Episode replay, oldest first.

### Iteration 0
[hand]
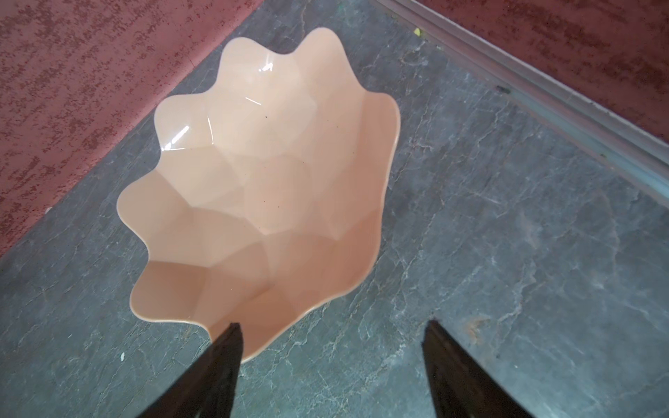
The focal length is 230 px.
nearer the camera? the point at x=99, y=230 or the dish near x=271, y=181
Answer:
the dish near x=271, y=181
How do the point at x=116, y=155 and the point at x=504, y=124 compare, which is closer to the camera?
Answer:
the point at x=504, y=124
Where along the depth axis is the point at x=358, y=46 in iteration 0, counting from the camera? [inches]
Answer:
approx. 10.5 in
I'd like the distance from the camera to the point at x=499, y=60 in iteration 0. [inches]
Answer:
approx. 10.3 in

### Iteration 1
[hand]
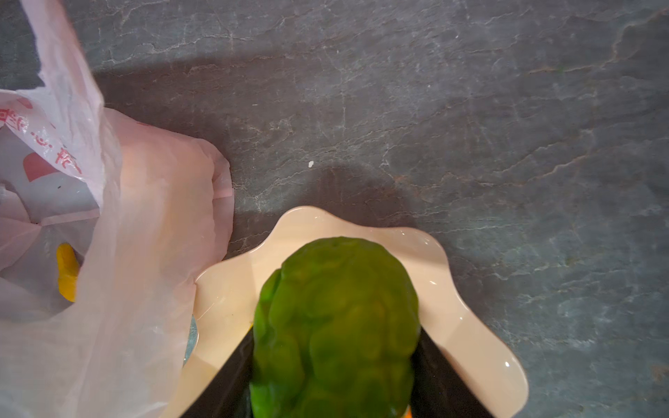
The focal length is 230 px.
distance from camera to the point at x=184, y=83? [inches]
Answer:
approx. 11.7 in
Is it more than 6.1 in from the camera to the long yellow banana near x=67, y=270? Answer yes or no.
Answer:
yes
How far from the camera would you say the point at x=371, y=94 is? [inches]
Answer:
approx. 10.3 in
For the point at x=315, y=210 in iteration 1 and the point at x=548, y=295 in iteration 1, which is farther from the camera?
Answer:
the point at x=548, y=295 in iteration 1
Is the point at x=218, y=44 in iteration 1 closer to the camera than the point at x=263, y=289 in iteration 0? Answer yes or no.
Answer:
no
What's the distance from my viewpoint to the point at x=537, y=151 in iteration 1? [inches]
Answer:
approx. 9.1 in
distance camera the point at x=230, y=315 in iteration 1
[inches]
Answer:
approx. 8.0 in
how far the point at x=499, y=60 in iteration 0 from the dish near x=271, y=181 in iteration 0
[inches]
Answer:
approx. 11.1 in
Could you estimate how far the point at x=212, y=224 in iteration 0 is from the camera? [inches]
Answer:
approx. 9.7 in
